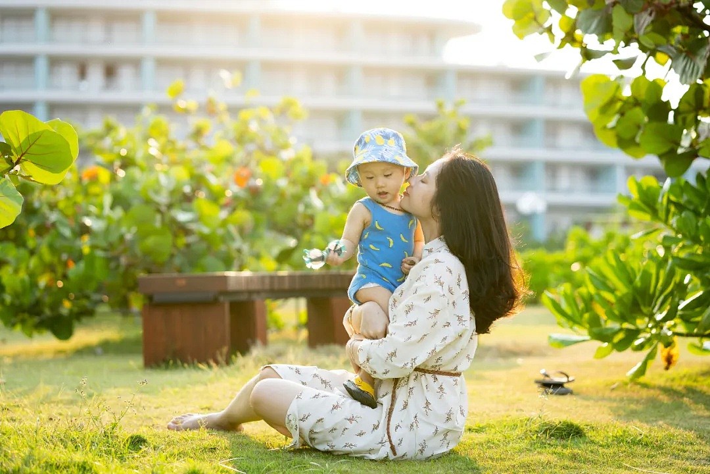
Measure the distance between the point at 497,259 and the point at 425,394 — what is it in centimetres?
51

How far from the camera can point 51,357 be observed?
21.0 feet

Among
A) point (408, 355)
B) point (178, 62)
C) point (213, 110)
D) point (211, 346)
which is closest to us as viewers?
point (408, 355)

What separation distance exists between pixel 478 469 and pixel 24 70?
37.8m

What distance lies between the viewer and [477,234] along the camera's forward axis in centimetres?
275

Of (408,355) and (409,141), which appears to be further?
(409,141)

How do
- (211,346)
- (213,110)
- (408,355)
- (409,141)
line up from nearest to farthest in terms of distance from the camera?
(408,355) < (211,346) < (213,110) < (409,141)

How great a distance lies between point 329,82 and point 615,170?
15.0 meters

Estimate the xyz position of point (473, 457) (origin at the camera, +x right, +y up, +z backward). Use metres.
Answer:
(0.40, -0.75, -2.83)

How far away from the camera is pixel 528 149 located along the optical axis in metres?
40.2

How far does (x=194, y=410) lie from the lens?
365cm

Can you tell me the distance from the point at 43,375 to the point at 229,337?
1222 mm

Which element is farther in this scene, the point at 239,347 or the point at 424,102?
the point at 424,102

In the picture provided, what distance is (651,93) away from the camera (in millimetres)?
3746

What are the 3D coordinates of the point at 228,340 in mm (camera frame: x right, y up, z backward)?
(-820, -671, -5395)

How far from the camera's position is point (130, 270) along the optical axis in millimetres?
6434

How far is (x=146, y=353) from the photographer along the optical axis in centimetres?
534

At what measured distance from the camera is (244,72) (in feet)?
124

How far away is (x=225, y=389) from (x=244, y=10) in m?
35.3

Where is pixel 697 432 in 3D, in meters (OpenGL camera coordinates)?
(1.35, -0.77, -3.28)

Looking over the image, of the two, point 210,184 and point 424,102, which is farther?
point 424,102

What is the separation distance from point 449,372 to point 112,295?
432cm

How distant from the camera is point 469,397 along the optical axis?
13.6ft
